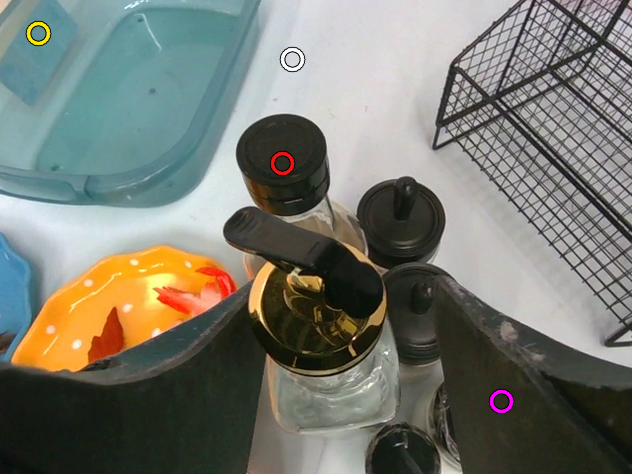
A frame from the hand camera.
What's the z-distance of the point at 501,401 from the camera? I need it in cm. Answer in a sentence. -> The distance between the lens and the point at 501,401 is 8.2 centimetres.
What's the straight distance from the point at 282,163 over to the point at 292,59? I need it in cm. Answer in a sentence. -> The real-world distance between the point at 282,163 and the point at 292,59 is approximately 42.5 centimetres.
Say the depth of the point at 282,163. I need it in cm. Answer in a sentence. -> From the lens, the point at 282,163 is about 14.2 centimetres away.
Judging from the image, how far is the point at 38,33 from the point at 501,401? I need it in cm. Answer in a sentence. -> The segment joining the point at 38,33 and the point at 501,401 has a length of 58.0 centimetres.
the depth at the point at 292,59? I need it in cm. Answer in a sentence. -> From the viewpoint of this photo, the point at 292,59 is 52.1 centimetres away.
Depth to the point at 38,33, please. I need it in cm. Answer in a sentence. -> Along the camera's viewing axis, the point at 38,33 is 48.3 centimetres out.
